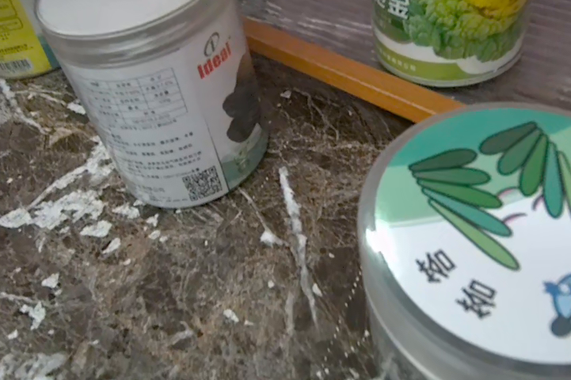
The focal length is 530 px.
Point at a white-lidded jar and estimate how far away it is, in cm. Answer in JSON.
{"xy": [139, 20], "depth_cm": 20.9}
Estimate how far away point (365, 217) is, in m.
0.145
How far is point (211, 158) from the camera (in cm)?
25.7
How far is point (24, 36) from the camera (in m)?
0.362
